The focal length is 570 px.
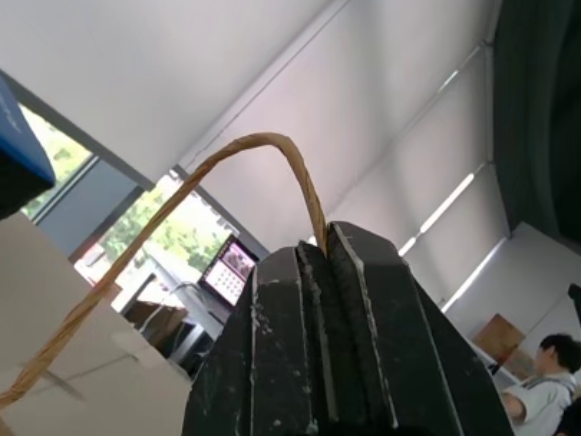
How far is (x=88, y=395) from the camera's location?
0.473 meters

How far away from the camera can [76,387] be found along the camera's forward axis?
1.529ft

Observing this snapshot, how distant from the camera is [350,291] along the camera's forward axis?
7.3 cm

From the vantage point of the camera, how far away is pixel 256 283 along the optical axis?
7.6 cm

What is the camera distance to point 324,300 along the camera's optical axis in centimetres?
7.6

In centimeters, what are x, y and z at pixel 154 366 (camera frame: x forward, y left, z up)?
(66.1, 16.1, -17.6)

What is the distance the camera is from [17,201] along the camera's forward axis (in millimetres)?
524

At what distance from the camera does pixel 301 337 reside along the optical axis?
0.216ft

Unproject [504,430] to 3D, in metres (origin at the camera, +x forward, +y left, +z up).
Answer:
(0.059, -0.022, -0.022)

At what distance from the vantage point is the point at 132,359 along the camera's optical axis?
62.7cm

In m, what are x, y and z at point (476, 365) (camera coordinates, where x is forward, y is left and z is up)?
(0.064, -0.021, -0.017)

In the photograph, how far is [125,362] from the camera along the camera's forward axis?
0.600 metres
